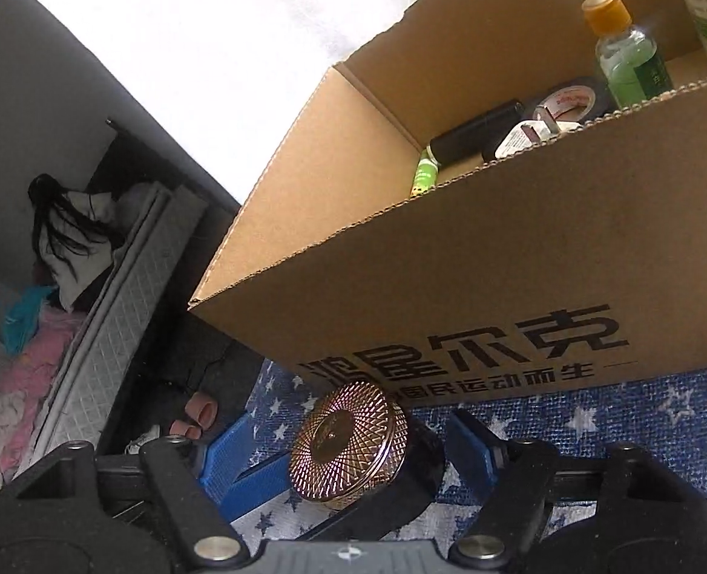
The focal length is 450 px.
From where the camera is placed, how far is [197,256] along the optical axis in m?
2.153

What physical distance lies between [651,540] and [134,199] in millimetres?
2329

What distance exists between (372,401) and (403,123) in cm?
23.5

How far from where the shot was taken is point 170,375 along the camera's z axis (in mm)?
1816

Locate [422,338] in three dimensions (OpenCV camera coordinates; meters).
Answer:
(0.023, 0.017, 0.153)

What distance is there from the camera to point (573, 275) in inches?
4.10

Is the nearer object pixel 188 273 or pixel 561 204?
pixel 561 204

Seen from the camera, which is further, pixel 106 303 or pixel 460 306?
pixel 106 303

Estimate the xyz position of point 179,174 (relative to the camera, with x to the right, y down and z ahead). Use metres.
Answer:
(-0.860, -0.566, 2.092)

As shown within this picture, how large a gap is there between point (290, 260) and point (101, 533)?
9.4 cm

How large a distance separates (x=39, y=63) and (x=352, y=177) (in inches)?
93.00

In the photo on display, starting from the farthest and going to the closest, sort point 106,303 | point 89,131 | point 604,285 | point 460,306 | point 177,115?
point 89,131 → point 106,303 → point 177,115 → point 460,306 → point 604,285

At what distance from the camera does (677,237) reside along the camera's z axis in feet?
0.269

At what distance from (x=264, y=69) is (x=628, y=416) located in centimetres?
49.1

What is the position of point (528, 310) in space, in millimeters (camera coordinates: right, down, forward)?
(50, 6, 122)

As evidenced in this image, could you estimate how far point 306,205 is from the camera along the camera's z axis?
0.806 ft

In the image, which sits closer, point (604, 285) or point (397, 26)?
point (604, 285)

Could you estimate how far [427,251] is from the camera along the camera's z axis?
113mm

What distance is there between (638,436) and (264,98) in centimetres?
47.5

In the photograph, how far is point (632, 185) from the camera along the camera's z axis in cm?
7.6

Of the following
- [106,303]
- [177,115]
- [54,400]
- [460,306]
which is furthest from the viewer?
[106,303]

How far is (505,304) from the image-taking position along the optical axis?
0.404 feet

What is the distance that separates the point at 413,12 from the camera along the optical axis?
249 millimetres
